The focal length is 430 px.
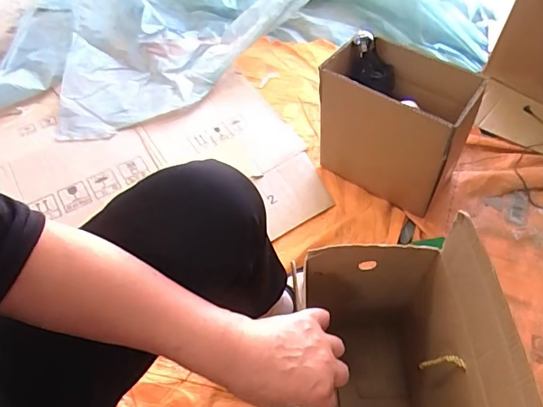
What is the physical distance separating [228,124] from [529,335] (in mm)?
791

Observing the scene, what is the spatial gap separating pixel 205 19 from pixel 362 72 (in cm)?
72.3

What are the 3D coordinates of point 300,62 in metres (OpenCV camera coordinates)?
(0.083, -0.390, 1.190)

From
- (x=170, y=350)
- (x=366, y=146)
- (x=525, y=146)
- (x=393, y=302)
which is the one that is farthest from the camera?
(x=525, y=146)

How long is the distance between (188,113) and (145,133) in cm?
11.0

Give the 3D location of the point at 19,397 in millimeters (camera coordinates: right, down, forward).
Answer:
(-212, 164, 382)

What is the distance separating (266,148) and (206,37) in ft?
1.571

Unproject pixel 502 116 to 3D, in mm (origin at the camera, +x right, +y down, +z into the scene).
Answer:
(573, -217, 1022)

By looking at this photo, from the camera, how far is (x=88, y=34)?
48.02 inches

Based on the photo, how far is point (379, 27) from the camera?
1.306m

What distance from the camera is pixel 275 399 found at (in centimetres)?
33.9

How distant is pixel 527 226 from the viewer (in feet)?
2.815

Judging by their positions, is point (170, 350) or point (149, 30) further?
point (149, 30)

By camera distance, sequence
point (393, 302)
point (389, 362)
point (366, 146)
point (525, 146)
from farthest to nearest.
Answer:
1. point (525, 146)
2. point (366, 146)
3. point (389, 362)
4. point (393, 302)

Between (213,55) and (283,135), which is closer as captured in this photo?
(283,135)

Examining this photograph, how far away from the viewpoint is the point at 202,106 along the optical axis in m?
1.093

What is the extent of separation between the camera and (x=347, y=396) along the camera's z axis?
602mm

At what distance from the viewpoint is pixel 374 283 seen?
0.506 meters

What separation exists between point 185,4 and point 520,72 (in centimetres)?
98.7

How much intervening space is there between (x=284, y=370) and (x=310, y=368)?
2.2 cm

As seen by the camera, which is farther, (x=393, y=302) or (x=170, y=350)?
(x=393, y=302)

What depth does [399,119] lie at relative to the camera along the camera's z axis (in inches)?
28.65

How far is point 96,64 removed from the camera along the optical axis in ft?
4.036
